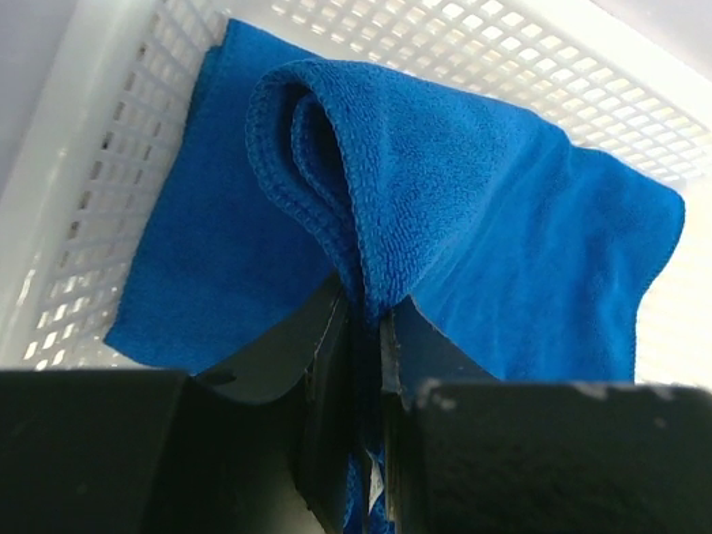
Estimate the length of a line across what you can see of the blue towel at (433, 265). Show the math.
Real size ≈ 24.2 cm
Edges: (167, 185), (634, 327)
Size in pixels = √((634 − 167)² + (327 − 185)²) = 488 px
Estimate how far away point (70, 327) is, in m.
0.197
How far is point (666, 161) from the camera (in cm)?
30.0
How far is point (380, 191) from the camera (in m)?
0.124
